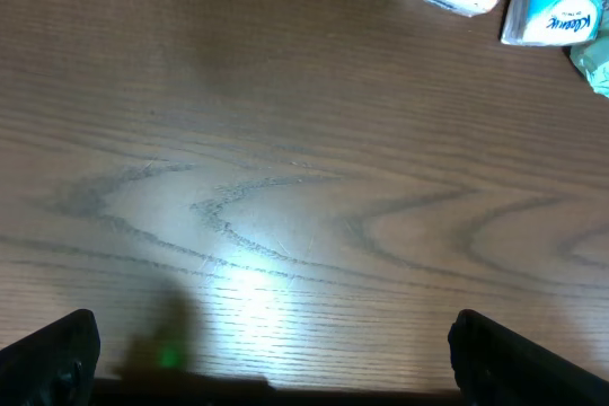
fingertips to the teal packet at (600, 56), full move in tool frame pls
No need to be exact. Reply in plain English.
The fingertips will meet the teal packet at (600, 56) after a gripper-frame move of 0.21 meters right, 0.05 meters up and 0.18 meters forward.

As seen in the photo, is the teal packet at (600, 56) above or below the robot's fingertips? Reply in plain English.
The teal packet at (600, 56) appears above the robot's fingertips in the photo.

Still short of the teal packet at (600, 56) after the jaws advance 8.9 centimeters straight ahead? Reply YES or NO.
YES.

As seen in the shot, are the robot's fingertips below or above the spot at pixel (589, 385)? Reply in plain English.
The robot's fingertips appear above the spot at pixel (589, 385) in the shot.

